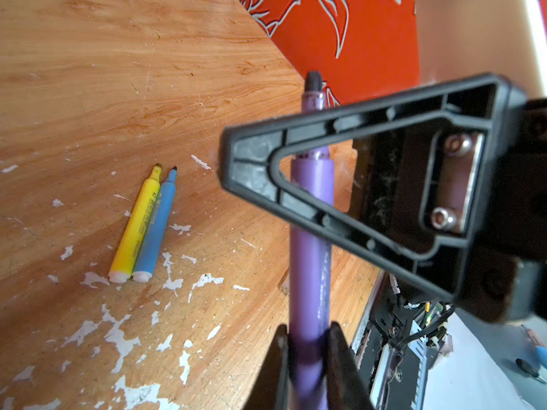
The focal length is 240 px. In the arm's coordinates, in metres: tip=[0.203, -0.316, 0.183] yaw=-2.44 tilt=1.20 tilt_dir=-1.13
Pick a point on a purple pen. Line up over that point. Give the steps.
Purple pen: pixel (309, 280)
Where the gripper would land: (301, 338)
Offset right in the image ≈ -0.012 m, after correcting for the viewing angle (in raw pixels, the point is right of the landing spot)
Offset up in the image ≈ 0.012 m
Image right, in the arm's axes = (cos(yaw), sin(yaw)) = (cos(-2.44), sin(-2.44)) = (-0.764, -0.645)
Image up, in the arm's axes = (-sin(yaw), cos(yaw)) = (0.645, -0.764)
Move = offset right × image right + offset up × image up = -0.012 × (-0.764, -0.645) + 0.012 × (0.645, -0.764) = (0.017, -0.001) m
Target = tip + move = (0.203, -0.316) + (0.017, -0.001) = (0.220, -0.317) m
Length of the move = √(0.017² + (-0.001)²) = 0.017 m
Lined up already (within 0.02 m)? 0.017 < 0.02, so yes
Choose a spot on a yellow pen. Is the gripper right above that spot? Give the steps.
Yellow pen: pixel (136, 225)
Where the gripper would land: (301, 338)
Offset right in the image ≈ -0.085 m
Offset up in the image ≈ 0.104 m
Image right, in the arm's axes = (cos(yaw), sin(yaw)) = (cos(-2.44), sin(-2.44)) = (-0.764, -0.645)
Image up, in the arm's axes = (-sin(yaw), cos(yaw)) = (0.645, -0.764)
Move = offset right × image right + offset up × image up = -0.085 × (-0.764, -0.645) + 0.104 × (0.645, -0.764) = (0.132, -0.025) m
Target = tip + move = (0.203, -0.316) + (0.132, -0.025) = (0.335, -0.341) m
Length of the move = √(0.132² + (-0.025)²) = 0.134 m
Lined up (within 0.02 m)? 0.134 ≥ 0.02, so no
